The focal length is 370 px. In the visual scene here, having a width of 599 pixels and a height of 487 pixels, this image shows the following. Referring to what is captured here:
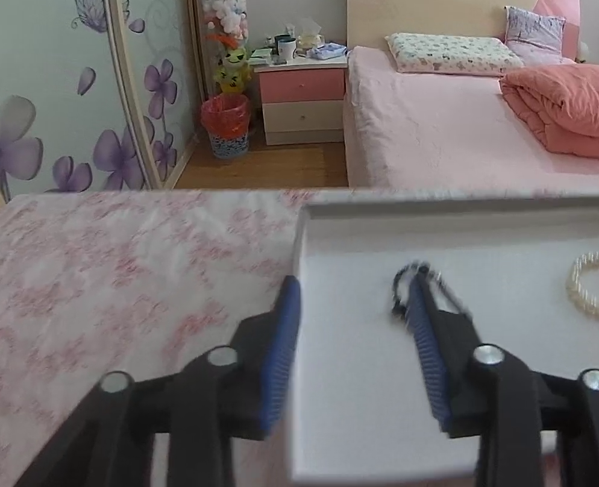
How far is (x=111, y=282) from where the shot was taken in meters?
0.29

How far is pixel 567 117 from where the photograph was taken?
0.83m

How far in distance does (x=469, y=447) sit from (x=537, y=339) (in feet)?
0.31

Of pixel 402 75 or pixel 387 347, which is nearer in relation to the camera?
pixel 387 347

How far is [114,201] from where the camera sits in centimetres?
38.0

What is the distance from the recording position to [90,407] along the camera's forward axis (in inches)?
2.60

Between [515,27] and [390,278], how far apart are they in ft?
6.76

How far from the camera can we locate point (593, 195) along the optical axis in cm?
26.8

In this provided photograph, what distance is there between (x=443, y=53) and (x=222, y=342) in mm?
1681

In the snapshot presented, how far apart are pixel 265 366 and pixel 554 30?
2357mm

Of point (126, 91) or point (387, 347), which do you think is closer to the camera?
point (387, 347)

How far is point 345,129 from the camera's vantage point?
63.46 inches

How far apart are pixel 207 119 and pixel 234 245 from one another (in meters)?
1.65

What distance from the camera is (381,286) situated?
0.865 ft

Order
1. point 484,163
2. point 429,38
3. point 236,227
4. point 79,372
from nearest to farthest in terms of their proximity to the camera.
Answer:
point 79,372 < point 236,227 < point 484,163 < point 429,38

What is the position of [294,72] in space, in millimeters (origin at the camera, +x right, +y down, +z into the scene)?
(-43, -830, 1682)

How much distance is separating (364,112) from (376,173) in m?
0.40

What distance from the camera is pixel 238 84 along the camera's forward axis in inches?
72.71

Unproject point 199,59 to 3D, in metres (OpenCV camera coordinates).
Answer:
(-0.630, -1.060, 1.960)

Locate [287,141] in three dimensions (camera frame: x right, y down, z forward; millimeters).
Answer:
(-70, -543, 1936)

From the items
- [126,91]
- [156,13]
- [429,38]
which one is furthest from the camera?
[429,38]

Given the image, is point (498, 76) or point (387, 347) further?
point (498, 76)

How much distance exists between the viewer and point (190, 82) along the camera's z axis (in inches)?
74.57
